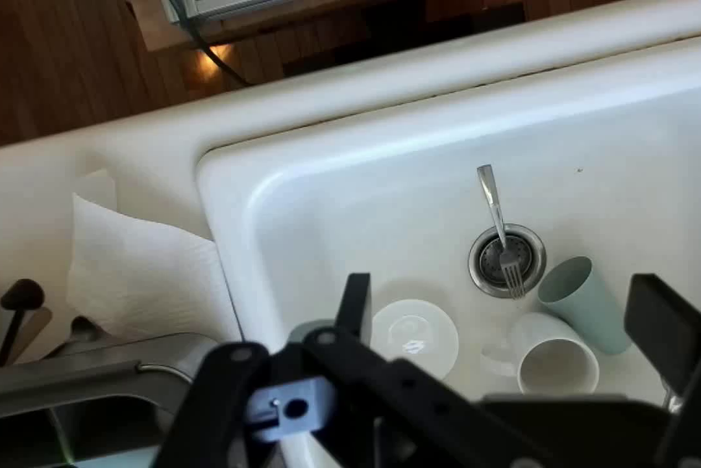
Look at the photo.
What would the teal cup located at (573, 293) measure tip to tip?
I'd put the teal cup located at (573, 293) at 14.8 cm.
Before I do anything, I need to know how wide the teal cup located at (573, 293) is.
7.1 cm or so.
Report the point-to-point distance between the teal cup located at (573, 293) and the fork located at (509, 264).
I get 10.6 cm.
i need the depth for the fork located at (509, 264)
70.5 cm from the camera.
